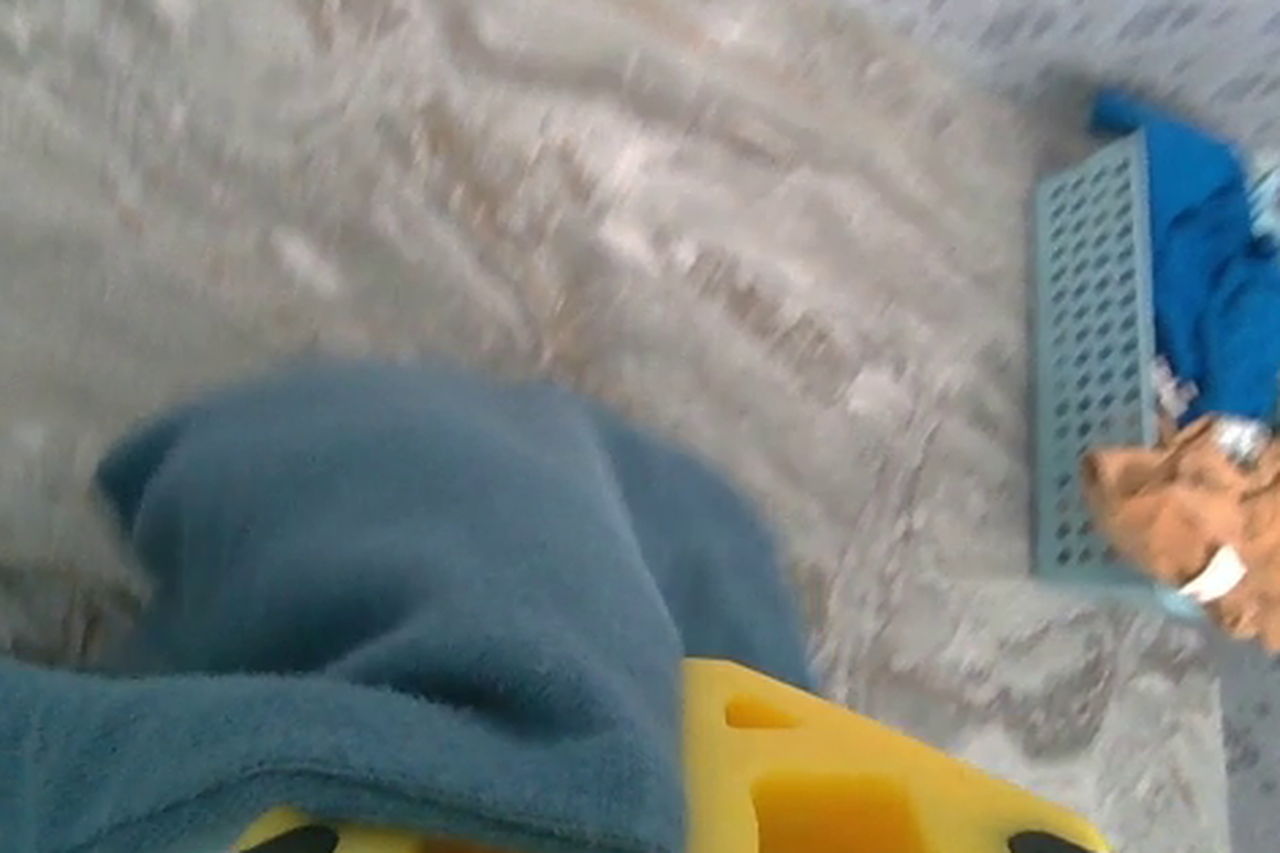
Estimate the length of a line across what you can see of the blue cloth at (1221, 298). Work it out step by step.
Actual size ≈ 19.5 cm
Edges: (1166, 114), (1257, 419)
Size in pixels = √((1257 - 1166)² + (419 - 114)²) = 318 px
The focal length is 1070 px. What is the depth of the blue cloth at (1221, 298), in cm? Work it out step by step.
Depth = focal length × actual size / size in pixels = 1070 × 19.5 / 318 = 65.6 cm
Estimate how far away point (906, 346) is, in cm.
61.0
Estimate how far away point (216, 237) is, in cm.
39.2
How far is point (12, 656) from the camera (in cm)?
32.6
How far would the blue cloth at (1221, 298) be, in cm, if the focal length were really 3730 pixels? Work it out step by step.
Depth = focal length × actual size / size in pixels = 3730 × 19.5 / 318 = 228.7 cm
